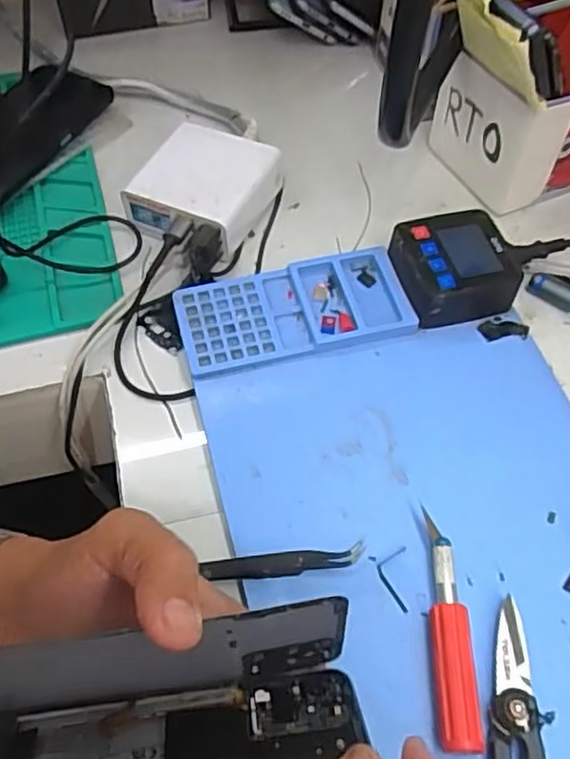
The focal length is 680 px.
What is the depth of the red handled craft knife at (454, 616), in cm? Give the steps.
Opposite edges: (426, 509), (457, 754)
Actual size parallel to the image plane: about 12.5 cm
Size in pixels = sqrt((457 - 426)^2 + (754 - 509)^2) = 247 px
Distance from the camera = focal length * actual size / size in pixels = 680 * 12.5 / 247 = 34.4 cm
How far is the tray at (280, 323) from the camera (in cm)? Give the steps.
Opposite edges: (181, 336), (402, 286)
Actual size parallel to the image plane: about 15.1 cm
Size in pixels = sqrt((402 - 181)^2 + (336 - 286)^2) = 227 px
Distance from the camera = focal length * actual size / size in pixels = 680 * 15.1 / 227 = 45.2 cm
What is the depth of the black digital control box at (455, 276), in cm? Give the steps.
Opposite edges: (403, 291), (522, 264)
Actual size parallel to the image plane: about 8.2 cm
Size in pixels = sqrt((522 - 403)^2 + (291 - 264)^2) = 122 px
Distance from the camera = focal length * actual size / size in pixels = 680 * 8.2 / 122 = 45.7 cm
